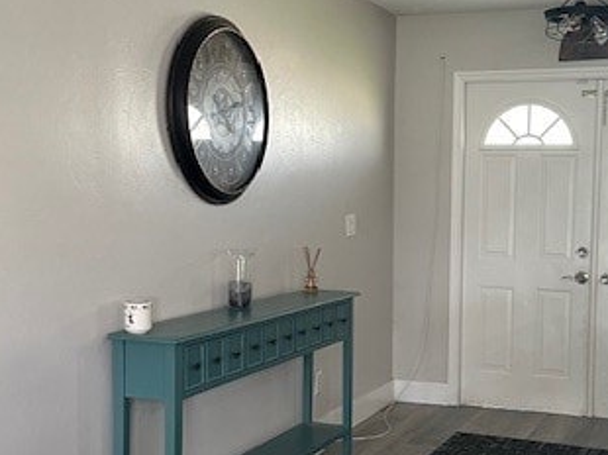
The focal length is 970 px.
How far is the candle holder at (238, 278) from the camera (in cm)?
396.7
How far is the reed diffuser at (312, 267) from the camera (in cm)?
473.4
